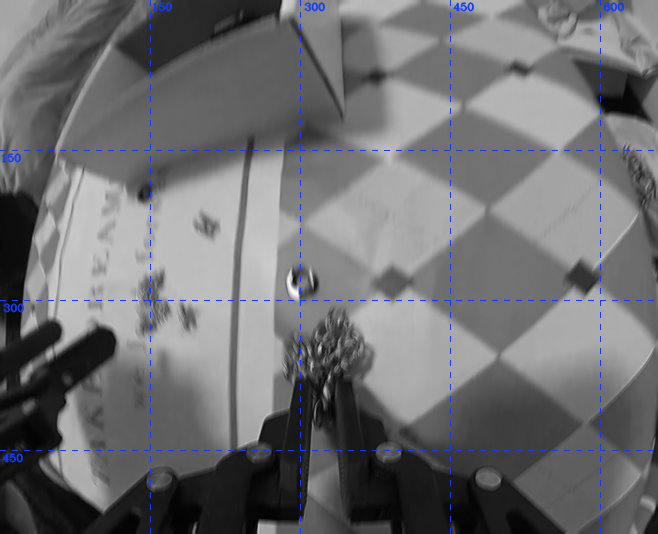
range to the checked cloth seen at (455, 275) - 5 in
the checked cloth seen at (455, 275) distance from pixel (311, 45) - 4 in
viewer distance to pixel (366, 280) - 5 in
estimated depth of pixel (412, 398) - 5 in
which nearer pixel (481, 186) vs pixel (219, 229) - Pixel (481, 186)
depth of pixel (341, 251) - 6 in
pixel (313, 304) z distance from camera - 5 in
